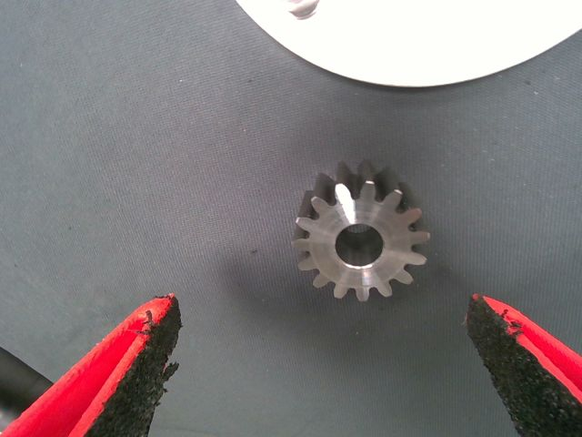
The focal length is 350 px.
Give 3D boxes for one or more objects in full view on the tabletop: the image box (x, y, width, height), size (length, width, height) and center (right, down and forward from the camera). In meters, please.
metal gear: [293, 161, 136, 140], [0.042, 0.041, 0.019], [0.023, 0.005, 0.122] m

